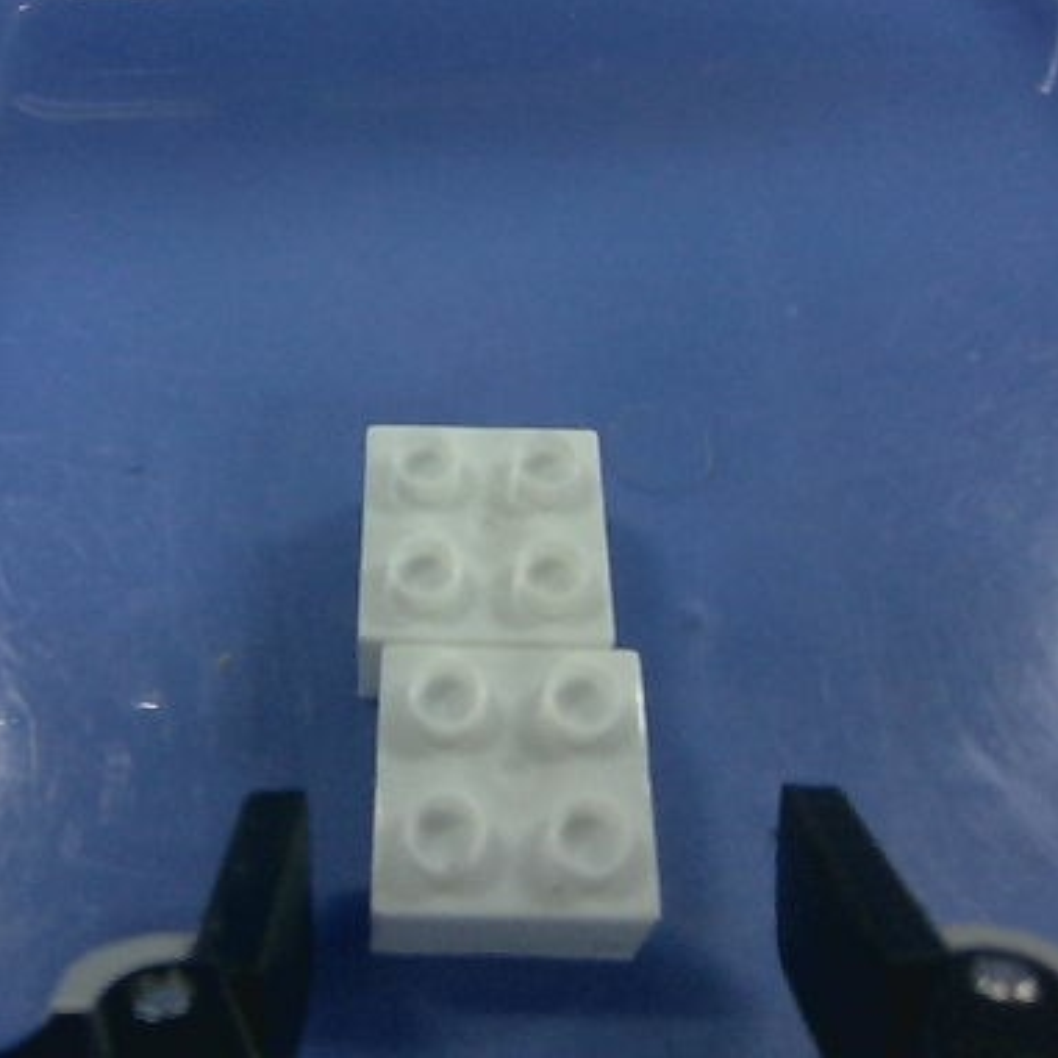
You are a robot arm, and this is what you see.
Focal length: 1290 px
Edge to edge, the white block at (512, 787) spans 3.1 centimetres.
The estimated depth of the white block at (512, 787) from the camera is 14.8 centimetres.
